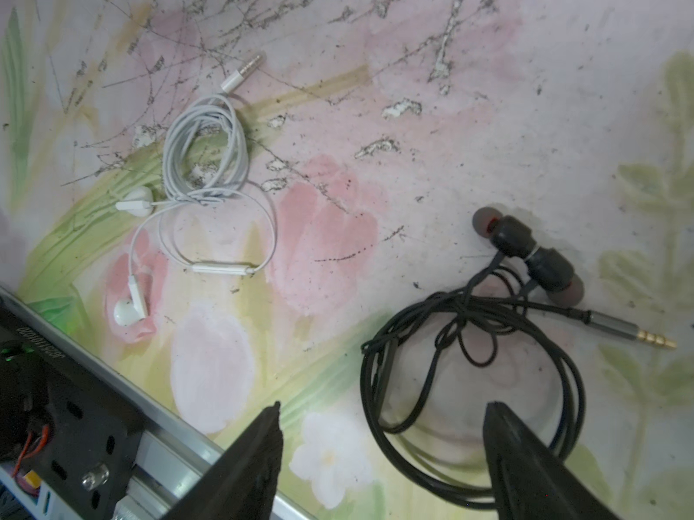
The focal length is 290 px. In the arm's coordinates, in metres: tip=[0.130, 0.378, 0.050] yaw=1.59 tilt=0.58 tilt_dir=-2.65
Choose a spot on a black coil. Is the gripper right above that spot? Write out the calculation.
Black coil: pixel (544, 265)
Where the gripper would land: (407, 378)
Offset right in the image ≈ 0.053 m
Offset up in the image ≈ 0.047 m
Image right, in the arm's axes = (cos(yaw), sin(yaw)) = (cos(1.59), sin(1.59)) = (-0.019, 1.000)
Image up, in the arm's axes = (-sin(yaw), cos(yaw)) = (-1.000, -0.019)
Move = offset right × image right + offset up × image up = 0.053 × (-0.019, 1.000) + 0.047 × (-1.000, -0.019) = (-0.048, 0.052) m
New position = tip + move = (0.130, 0.378) + (-0.048, 0.052) = (0.082, 0.430) m
Length of the move = √((-0.048)² + 0.052²) = 0.071 m
Lined up (within 0.02 m)? 0.071 ≥ 0.02, so no
